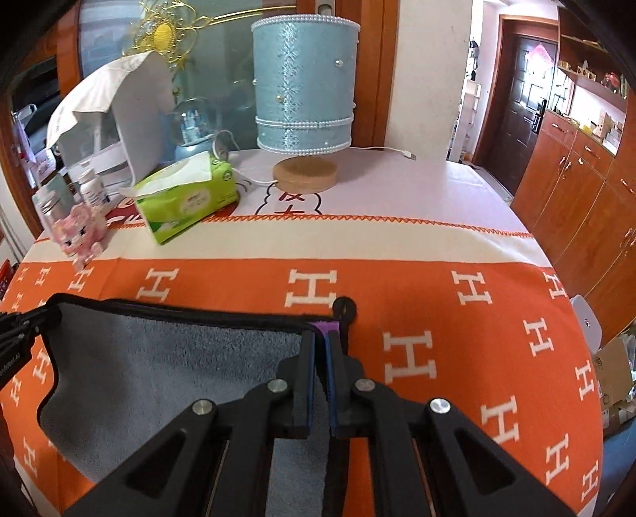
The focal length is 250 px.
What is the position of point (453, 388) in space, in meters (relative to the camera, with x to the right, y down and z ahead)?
(0.110, 0.095, 0.162)

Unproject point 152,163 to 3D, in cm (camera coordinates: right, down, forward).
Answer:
(-36.5, -24.1, 40.3)

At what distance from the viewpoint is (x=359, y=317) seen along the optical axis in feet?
0.680

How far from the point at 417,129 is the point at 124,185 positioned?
2.099 feet

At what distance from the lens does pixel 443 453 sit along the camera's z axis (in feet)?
0.156

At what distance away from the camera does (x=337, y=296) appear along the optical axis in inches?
8.74

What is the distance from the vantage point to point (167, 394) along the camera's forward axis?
5.75 inches

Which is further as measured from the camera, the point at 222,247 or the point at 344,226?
the point at 344,226

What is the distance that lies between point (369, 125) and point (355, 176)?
16.2 cm

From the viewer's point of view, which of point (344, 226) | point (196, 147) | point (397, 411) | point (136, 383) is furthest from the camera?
point (196, 147)

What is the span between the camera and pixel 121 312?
0.188m

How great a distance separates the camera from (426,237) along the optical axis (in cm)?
27.7

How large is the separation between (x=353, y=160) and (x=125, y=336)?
439 millimetres

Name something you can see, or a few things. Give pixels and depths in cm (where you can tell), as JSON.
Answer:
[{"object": "blue lamp", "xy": [304, 103], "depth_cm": 23.1}, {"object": "purple tag", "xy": [324, 328]}]

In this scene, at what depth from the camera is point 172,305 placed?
8.29 inches

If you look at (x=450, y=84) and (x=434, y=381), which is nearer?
(x=434, y=381)

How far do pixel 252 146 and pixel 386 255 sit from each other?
450 millimetres

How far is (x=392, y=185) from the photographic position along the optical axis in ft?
1.176
